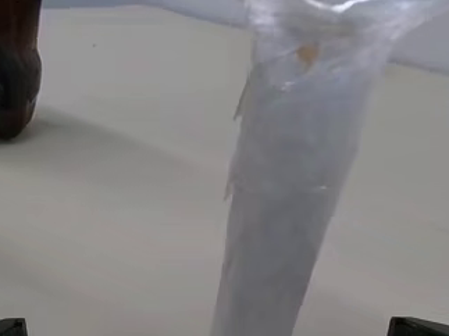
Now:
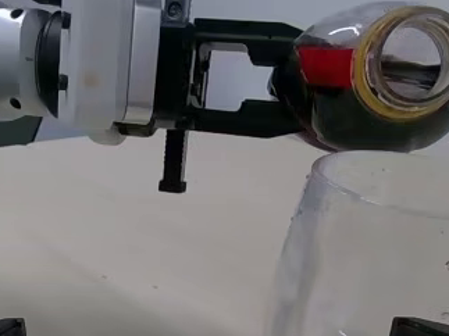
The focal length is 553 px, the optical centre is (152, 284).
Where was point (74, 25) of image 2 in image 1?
out of view
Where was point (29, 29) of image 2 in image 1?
out of view
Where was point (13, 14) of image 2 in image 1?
out of view
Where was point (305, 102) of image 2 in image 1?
out of view
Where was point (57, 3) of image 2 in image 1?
out of view
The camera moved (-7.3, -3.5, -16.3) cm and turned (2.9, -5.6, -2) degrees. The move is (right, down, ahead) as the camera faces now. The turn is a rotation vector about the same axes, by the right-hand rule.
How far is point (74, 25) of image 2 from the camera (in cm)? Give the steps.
In image 1: out of view, so can't triangulate
Depth ≈ 18.7 cm
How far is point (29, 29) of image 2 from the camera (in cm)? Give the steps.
In image 1: out of view, so can't triangulate
Depth ≈ 23.0 cm
